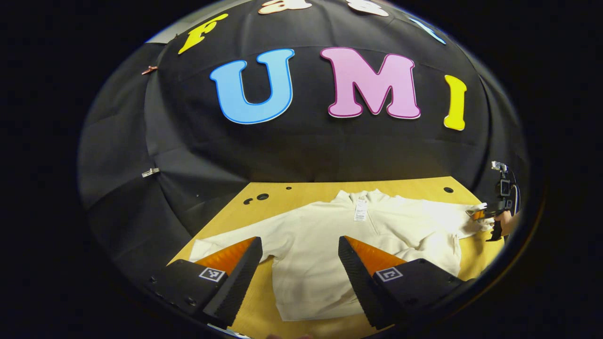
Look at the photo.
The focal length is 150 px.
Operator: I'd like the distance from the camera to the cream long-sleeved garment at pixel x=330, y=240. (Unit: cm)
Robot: 33.1 centimetres
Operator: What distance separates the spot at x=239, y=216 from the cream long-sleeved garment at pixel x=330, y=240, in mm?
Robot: 330 millimetres
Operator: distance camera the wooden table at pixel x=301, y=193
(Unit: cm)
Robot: 59.6 centimetres
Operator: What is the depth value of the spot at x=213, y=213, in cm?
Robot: 69.2 centimetres
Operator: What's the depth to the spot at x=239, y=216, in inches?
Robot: 19.1 inches
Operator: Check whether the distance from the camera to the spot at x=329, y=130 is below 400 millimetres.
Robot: No
